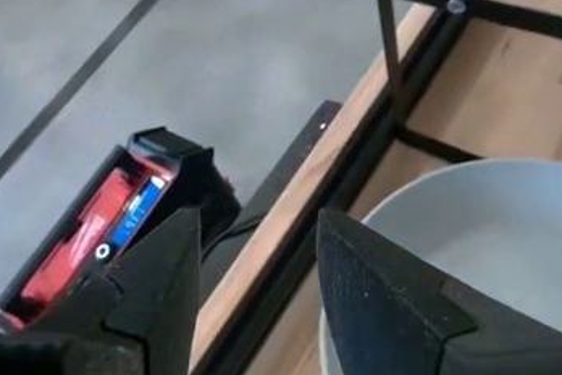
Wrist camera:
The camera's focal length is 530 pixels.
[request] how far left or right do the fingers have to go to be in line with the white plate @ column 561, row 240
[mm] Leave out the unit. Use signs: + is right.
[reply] 173
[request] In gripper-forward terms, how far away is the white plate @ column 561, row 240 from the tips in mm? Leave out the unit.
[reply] 147
